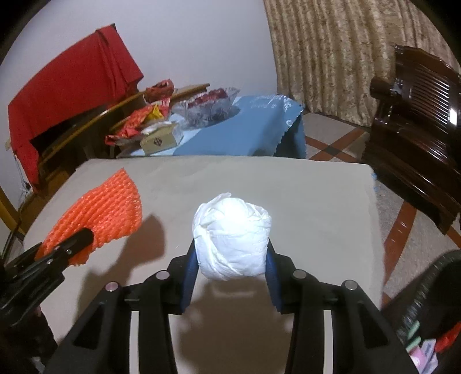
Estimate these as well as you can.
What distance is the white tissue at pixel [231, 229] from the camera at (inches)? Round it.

4 inches

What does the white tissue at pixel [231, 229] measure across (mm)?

51 millimetres

